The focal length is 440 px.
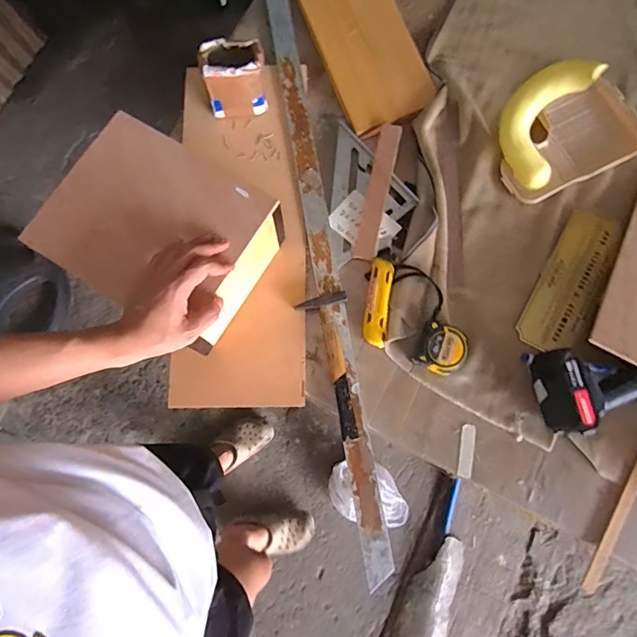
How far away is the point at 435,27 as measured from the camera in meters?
0.761

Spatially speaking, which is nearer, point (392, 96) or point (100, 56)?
point (392, 96)

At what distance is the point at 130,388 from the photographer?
1.357 meters

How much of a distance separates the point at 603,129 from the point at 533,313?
1.063 ft

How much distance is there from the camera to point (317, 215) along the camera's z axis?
2.220 feet

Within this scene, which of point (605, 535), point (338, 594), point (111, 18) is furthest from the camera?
point (111, 18)

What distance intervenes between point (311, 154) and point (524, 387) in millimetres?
472

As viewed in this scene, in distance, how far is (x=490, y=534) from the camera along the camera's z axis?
130.7cm

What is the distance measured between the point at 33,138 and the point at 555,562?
85.79 inches

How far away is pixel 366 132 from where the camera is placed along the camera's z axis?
0.693 metres

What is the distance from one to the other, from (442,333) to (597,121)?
44.2 centimetres

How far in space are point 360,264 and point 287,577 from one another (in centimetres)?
103.9

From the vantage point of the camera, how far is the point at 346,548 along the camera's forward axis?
1.269 m

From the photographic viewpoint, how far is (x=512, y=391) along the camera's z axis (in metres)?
0.627

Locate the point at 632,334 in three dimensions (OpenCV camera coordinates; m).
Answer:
(0.409, 0.021, 0.582)

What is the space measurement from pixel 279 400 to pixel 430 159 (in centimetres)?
42.4

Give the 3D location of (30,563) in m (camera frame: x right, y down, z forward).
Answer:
(-0.173, 0.147, 0.262)

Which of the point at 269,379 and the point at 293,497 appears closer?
the point at 269,379

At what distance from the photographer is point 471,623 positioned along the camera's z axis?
124.8cm

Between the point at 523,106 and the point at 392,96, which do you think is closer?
the point at 523,106

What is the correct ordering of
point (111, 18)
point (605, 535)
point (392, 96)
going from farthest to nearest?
point (111, 18) → point (392, 96) → point (605, 535)

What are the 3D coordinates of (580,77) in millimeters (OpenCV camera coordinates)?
(343, -315, 583)

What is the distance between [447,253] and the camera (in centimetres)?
64.6
